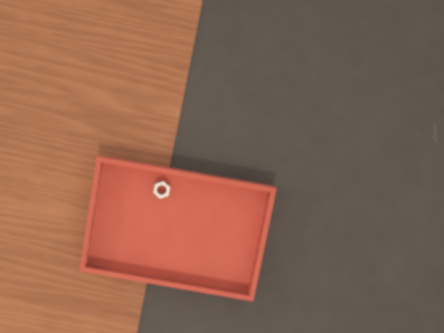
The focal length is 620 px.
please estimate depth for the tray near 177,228 Estimated at 40.5 cm.
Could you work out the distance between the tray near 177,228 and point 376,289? My estimate is 14.1 cm.
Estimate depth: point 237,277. Roughly 41.1 cm from the viewpoint.
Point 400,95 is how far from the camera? 40.7 cm or so.
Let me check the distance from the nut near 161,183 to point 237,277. Around 8.2 cm.
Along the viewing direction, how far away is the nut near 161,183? About 39.6 cm from the camera.
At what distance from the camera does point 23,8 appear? About 38.8 cm from the camera.
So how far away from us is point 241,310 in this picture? It's roughly 41.8 cm from the lens.
